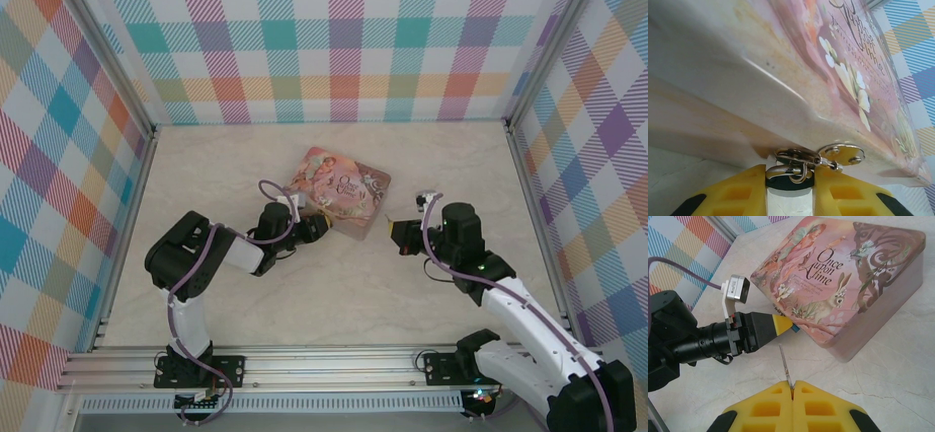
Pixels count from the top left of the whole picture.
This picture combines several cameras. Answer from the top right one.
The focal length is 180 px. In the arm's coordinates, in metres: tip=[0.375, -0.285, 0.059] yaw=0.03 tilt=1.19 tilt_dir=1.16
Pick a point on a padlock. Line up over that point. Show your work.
Padlock: at (789, 185)
Going straight down, the gripper lands at: (790, 175)
Error right in the picture ≈ -0.006 m
Error up in the picture ≈ -0.006 m
Picture right, in the arm's axes = (cos(yaw), sin(yaw)) = (cos(0.03), sin(0.03)) = (1.000, 0.030)
Picture up, in the arm's axes = (-sin(yaw), cos(yaw)) = (-0.030, 1.000)
Move = error right × picture right + error up × picture up = -0.006 × (1.000, 0.030) + (-0.006) × (-0.030, 1.000) = (-0.006, -0.006) m
New position = tip + move = (0.375, -0.285) + (-0.006, -0.006) = (0.369, -0.291) m
Length of the move = √((-0.006)² + (-0.006)²) = 0.008 m
Lined up before moving (within 0.02 m)? 0.008 < 0.02, so yes
